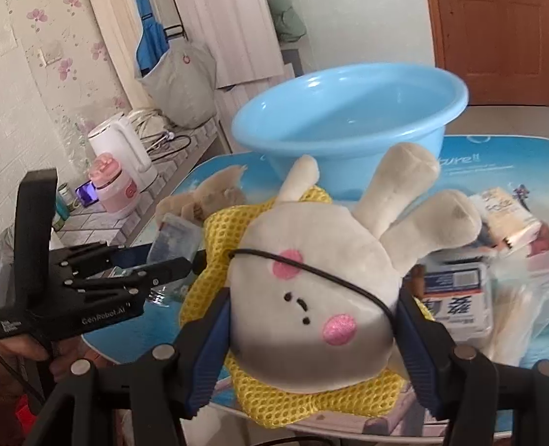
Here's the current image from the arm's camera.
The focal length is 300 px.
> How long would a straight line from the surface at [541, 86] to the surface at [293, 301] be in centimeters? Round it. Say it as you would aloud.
one hundred ninety-nine centimetres
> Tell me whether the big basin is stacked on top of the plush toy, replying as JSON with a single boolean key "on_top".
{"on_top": false}
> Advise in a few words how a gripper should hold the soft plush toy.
Squeeze gently around its body.
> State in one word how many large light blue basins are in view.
One
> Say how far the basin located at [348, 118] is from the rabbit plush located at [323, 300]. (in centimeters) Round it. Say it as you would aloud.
thirty-three centimetres
